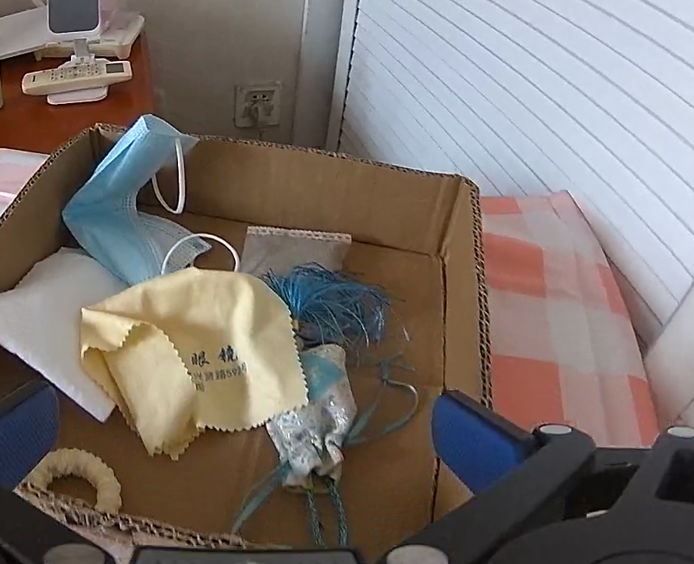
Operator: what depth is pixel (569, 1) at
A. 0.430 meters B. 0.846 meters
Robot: A
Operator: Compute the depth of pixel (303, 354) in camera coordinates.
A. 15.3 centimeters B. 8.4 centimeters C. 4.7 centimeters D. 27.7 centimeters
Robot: D
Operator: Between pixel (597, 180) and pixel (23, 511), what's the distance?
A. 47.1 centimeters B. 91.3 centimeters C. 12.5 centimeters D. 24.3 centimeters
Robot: A
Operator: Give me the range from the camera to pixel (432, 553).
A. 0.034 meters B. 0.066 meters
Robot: B
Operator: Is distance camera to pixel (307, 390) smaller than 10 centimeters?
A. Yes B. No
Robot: B
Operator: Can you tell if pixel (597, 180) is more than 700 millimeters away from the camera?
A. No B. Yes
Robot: A
